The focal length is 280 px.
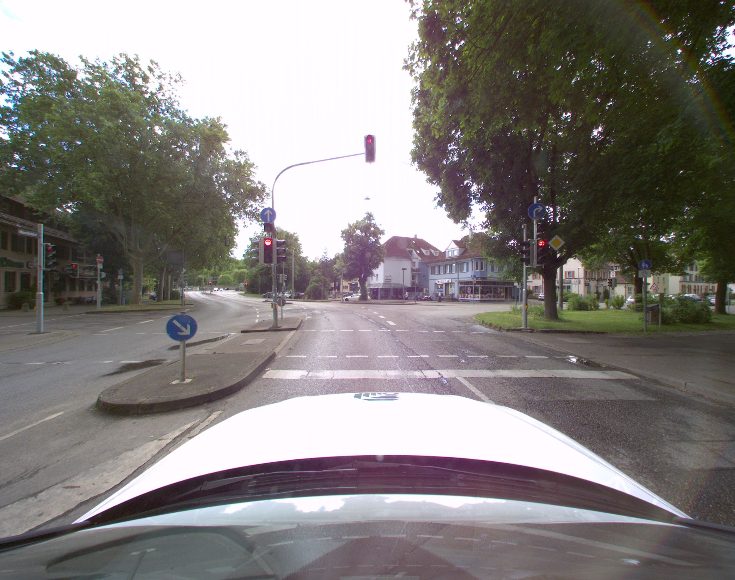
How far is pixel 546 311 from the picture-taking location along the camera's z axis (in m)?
14.6

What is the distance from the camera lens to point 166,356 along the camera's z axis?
677 cm

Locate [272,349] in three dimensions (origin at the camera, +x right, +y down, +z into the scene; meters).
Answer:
(-2.53, 1.52, 6.95)

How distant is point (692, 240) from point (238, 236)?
42.4 m

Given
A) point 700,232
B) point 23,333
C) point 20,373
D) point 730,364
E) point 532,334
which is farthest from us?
point 700,232

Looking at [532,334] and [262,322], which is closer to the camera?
[532,334]

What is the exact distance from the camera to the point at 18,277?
21960 mm

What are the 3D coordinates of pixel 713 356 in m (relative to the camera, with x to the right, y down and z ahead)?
(8.08, 1.60, 6.52)

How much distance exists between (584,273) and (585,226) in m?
47.0

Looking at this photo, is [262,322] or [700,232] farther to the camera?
[700,232]

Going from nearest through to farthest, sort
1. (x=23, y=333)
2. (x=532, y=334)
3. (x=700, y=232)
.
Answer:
1. (x=532, y=334)
2. (x=23, y=333)
3. (x=700, y=232)

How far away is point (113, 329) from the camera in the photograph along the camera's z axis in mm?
11848

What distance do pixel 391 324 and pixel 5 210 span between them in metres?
32.0

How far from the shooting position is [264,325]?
37.8 feet

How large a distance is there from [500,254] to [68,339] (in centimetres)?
1782

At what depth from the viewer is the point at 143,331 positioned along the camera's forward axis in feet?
35.6

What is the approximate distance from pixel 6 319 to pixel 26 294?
316 inches

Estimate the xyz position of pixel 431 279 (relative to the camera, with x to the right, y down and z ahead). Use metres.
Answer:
(11.58, -1.83, 54.10)

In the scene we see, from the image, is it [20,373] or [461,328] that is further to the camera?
[461,328]

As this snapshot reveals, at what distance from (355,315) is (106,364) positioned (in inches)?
472

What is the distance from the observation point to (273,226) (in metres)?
10.6

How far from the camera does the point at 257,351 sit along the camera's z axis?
6.26 meters

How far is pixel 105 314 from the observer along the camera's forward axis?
62.1ft
